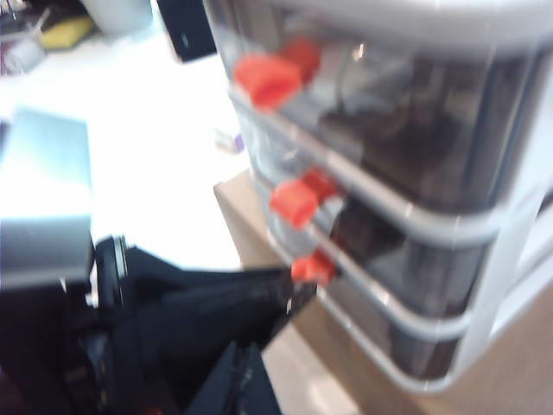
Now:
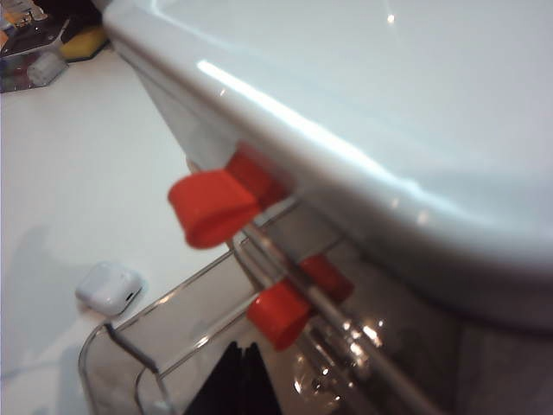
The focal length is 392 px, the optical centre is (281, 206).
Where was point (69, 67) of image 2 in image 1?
[48, 56]
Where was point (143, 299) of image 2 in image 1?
hidden
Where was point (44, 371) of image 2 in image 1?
hidden
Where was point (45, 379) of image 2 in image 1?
hidden
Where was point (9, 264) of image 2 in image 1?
out of view
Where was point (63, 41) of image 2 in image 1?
[42, 31]
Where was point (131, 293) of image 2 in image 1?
hidden
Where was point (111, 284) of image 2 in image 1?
hidden
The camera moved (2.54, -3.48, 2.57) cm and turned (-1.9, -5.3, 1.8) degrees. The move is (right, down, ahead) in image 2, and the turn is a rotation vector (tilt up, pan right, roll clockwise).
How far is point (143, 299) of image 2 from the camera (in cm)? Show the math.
Same point in image 1: hidden, so can't triangulate
Estimated depth ≈ 35.8 cm
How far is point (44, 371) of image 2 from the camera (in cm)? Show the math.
Same point in image 1: hidden, so can't triangulate
Estimated depth ≈ 33.3 cm
